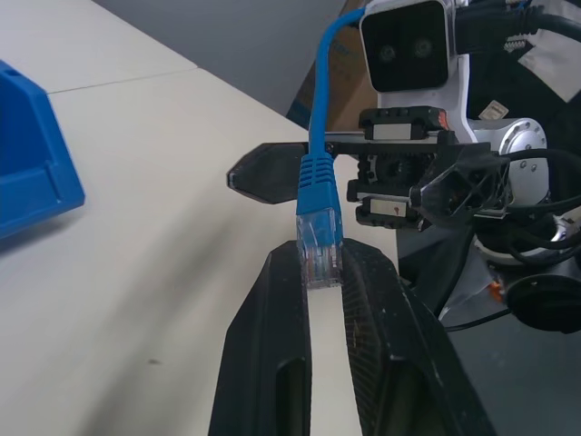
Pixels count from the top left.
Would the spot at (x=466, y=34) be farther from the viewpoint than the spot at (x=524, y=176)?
No
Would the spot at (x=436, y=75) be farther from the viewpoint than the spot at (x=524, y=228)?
No
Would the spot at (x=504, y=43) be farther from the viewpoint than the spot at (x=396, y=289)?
Yes
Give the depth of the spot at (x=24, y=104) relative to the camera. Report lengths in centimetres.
Approximately 19.9 cm.
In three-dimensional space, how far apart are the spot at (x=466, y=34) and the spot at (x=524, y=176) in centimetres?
13.8 cm or so.
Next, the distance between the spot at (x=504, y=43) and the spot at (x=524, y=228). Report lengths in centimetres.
That's roughly 18.8 cm.
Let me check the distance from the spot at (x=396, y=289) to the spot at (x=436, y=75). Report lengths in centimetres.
Estimated: 13.9 cm.
